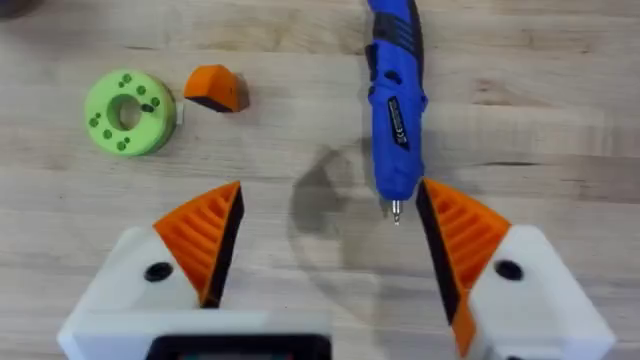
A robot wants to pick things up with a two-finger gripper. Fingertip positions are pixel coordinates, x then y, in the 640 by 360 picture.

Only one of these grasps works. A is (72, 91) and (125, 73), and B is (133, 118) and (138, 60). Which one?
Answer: B

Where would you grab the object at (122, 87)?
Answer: [[134, 113], [146, 64]]

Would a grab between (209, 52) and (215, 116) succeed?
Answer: Yes

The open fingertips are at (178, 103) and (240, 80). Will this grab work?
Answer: Yes

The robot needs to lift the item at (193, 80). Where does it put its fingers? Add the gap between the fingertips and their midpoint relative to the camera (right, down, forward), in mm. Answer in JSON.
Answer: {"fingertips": [[175, 91], [242, 86]], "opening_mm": 62, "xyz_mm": [-104, -77, 330]}

